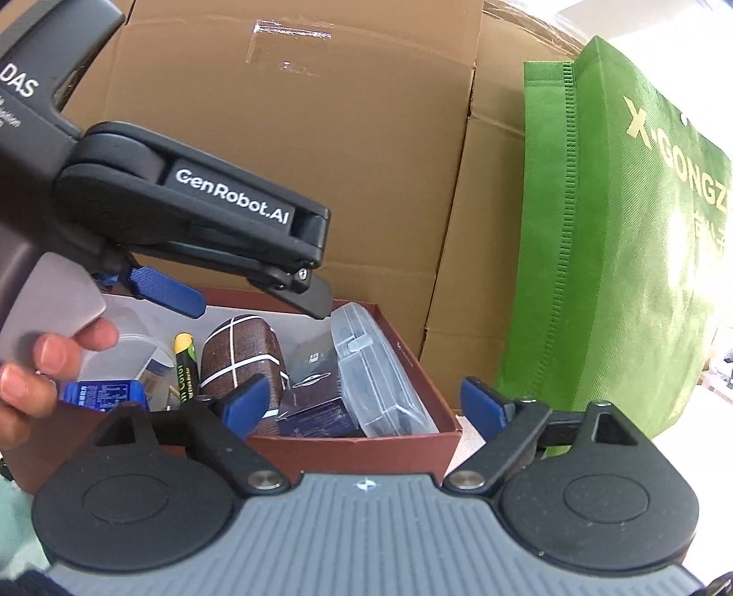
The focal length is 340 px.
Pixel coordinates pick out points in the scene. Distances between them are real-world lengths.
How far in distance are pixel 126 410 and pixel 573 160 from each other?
0.304 meters

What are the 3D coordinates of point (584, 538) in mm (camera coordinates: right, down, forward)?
(34, 37, 36)

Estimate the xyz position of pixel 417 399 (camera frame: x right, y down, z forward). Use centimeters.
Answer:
(2.5, 5.0, 16.9)

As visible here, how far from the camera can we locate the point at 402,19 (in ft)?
0.758

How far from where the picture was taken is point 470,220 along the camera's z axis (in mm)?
314

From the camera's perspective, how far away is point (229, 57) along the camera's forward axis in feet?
0.704

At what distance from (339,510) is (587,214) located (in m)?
0.246

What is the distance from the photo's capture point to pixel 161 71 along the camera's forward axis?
0.202 meters

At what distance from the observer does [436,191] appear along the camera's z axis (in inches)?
11.85

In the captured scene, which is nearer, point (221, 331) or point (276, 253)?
point (276, 253)

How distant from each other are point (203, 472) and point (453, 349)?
32.9cm

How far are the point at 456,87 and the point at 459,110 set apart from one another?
0.024 m

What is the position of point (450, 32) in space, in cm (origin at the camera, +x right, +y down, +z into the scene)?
(7.8, -25.7, 24.3)

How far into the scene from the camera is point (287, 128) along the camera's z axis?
252 mm

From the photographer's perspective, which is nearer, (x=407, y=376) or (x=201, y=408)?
(x=201, y=408)

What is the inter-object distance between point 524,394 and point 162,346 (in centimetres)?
28.8

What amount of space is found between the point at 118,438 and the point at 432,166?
30.2cm

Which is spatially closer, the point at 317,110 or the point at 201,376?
the point at 201,376

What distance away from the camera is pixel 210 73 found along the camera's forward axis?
21.6cm

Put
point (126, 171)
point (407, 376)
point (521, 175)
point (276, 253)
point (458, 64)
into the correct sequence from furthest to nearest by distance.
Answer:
point (521, 175), point (458, 64), point (407, 376), point (276, 253), point (126, 171)

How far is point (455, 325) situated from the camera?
0.350 m

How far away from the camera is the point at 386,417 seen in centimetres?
16.0

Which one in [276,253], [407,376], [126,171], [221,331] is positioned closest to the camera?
[126,171]
